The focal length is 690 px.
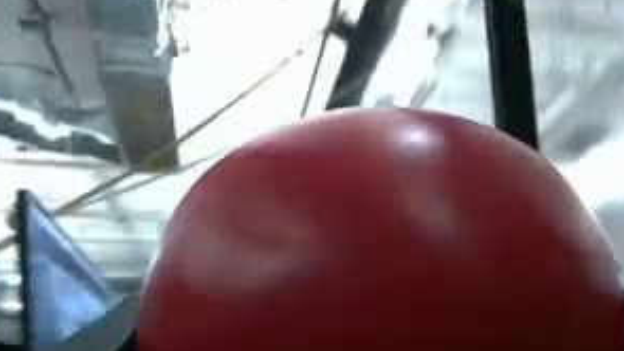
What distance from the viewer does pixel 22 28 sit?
325.2cm

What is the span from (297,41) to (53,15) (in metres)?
1.136

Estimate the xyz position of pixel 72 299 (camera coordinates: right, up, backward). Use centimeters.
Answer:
(-39.4, -20.4, -112.0)

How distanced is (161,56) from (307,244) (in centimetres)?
343.5

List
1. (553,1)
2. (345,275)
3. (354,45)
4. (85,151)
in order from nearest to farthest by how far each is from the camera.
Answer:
(345,275), (354,45), (553,1), (85,151)

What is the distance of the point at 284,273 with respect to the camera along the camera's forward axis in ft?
0.249

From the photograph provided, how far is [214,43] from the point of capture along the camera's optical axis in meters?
3.369

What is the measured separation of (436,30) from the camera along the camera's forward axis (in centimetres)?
323.2

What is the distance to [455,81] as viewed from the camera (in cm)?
331.8

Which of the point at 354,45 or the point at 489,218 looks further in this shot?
the point at 354,45

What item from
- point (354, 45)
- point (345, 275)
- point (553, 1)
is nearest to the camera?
point (345, 275)

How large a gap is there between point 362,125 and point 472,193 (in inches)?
0.66

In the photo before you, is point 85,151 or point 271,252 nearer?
point 271,252

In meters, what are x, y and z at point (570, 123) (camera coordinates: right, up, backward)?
(1.551, 0.309, -4.124)

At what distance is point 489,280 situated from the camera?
0.248 feet

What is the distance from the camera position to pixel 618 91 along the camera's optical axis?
12.434 feet

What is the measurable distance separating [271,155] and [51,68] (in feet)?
12.296

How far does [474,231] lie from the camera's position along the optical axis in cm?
7.7

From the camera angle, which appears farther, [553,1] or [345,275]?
[553,1]

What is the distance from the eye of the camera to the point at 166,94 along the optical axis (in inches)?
143.91

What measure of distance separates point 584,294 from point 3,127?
4299 millimetres

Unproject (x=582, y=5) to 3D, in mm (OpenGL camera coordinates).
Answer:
(1305, 819, -3328)
